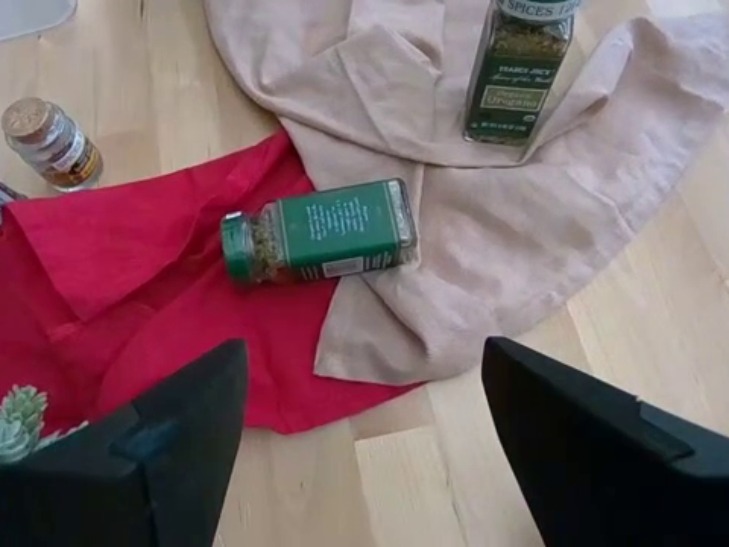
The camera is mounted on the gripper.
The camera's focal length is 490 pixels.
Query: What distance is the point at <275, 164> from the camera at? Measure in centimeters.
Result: 33.0 centimetres
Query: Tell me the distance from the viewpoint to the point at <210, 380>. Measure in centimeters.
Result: 7.9 centimetres
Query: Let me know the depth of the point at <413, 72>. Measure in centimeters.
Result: 32.3 centimetres
